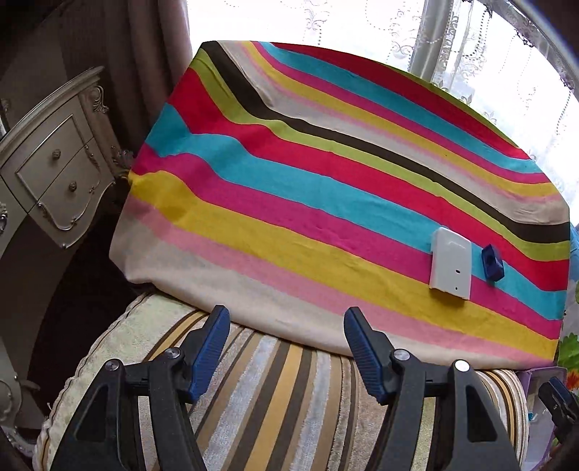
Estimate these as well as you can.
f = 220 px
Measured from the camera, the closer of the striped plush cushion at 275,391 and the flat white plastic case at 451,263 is the striped plush cushion.
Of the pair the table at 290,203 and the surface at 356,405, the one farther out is the table at 290,203.
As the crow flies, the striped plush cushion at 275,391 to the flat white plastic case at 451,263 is 9 inches.
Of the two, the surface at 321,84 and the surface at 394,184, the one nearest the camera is the surface at 394,184.
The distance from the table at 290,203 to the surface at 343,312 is 5 inches.
